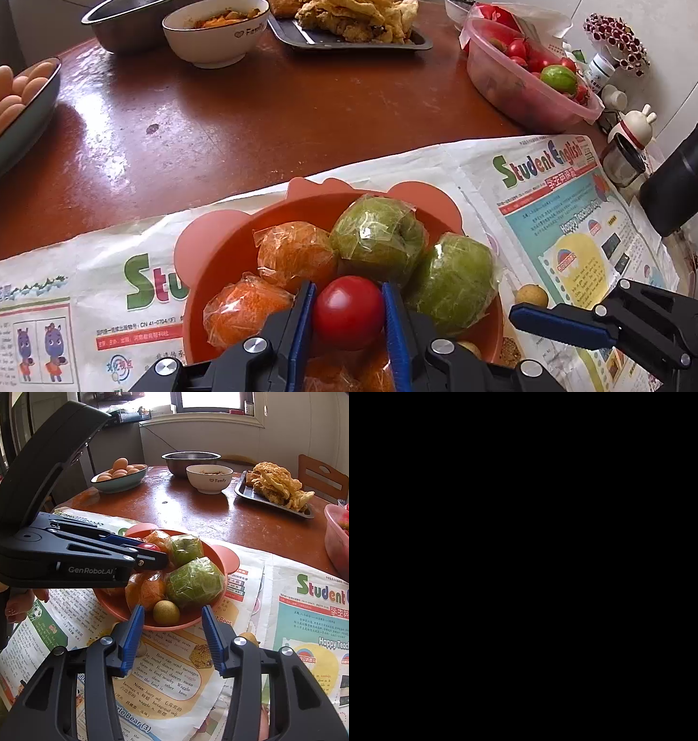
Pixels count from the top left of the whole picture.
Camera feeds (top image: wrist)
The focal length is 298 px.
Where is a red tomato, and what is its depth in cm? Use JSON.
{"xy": [349, 311], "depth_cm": 10.2}
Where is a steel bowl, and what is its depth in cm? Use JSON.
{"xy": [141, 17], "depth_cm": 21.1}
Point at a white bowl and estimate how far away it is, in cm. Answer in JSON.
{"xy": [219, 32], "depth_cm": 20.5}
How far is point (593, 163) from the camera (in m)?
0.288
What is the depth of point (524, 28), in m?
0.323
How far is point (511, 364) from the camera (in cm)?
14.8
